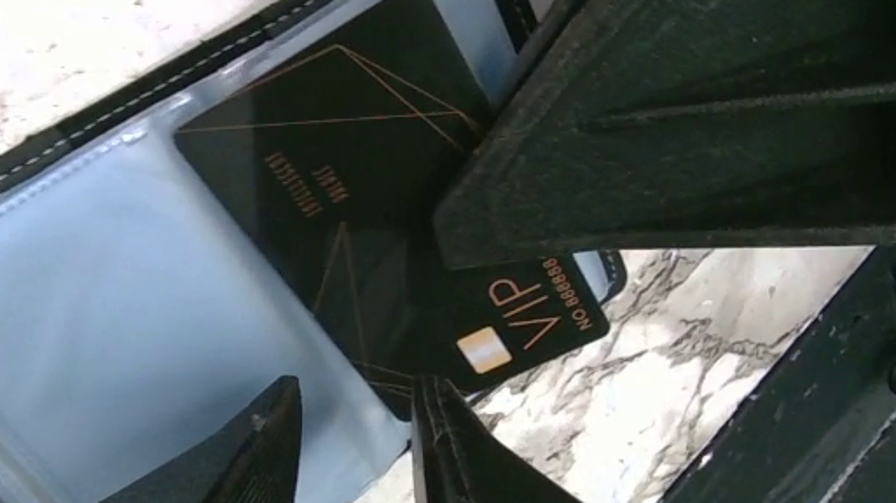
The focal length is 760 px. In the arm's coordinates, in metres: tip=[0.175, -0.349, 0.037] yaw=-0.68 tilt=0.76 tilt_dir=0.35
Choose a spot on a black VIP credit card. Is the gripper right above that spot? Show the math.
Black VIP credit card: at (327, 156)
Where the gripper would land: (325, 367)
Error right in the picture ~ -0.002 m
Error up in the picture ~ 0.046 m
Picture right, in the arm's axes = (cos(yaw), sin(yaw)) = (cos(-0.68), sin(-0.68)) = (0.778, -0.629)
Picture up, in the arm's axes = (-sin(yaw), cos(yaw)) = (0.629, 0.778)
Move = error right * picture right + error up * picture up = -0.002 * (0.778, -0.629) + 0.046 * (0.629, 0.778) = (0.027, 0.037) m
Target = tip + move = (0.175, -0.349) + (0.027, 0.037) = (0.202, -0.312) m
Length of the move = sqrt(0.027**2 + 0.037**2) = 0.046 m
Lined up (within 0.02 m)? 0.046 >= 0.02, so no
